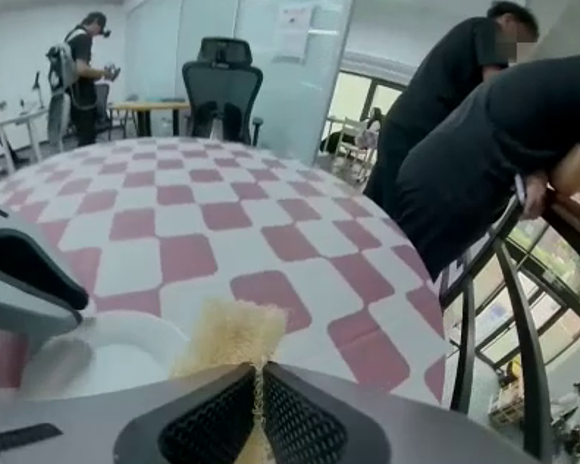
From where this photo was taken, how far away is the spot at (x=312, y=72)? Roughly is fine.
153 centimetres
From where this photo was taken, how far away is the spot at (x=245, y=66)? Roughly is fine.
120 centimetres
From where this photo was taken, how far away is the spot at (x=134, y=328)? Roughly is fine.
15 centimetres
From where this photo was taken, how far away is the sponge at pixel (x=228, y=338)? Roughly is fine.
10 centimetres
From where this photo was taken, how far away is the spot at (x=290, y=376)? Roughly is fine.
7 centimetres
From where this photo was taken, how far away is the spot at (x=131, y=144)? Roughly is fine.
58 centimetres
